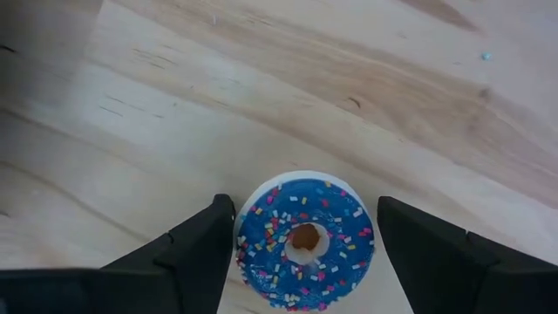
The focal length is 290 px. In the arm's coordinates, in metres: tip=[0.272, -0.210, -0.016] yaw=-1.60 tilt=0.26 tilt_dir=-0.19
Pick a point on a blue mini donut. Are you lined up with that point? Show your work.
Blue mini donut: at (301, 288)
Where the gripper would land: (308, 207)
Error right in the image ≈ -0.005 m
Error up in the image ≈ -0.019 m
Image right, in the arm's axes = (cos(yaw), sin(yaw)) = (cos(-1.60), sin(-1.60)) = (-0.029, -1.000)
Image up, in the arm's axes = (-sin(yaw), cos(yaw)) = (1.000, -0.029)
Move = error right × image right + error up × image up = -0.005 × (-0.029, -1.000) + (-0.019) × (1.000, -0.029) = (-0.019, 0.006) m
Goal = tip + move = (0.272, -0.210) + (-0.019, 0.006) = (0.253, -0.204) m
Distance to move = √((-0.019)² + 0.006²) = 0.01992 m
Lined up (within 0.02 m)? 0.01992 < 0.02, so yes
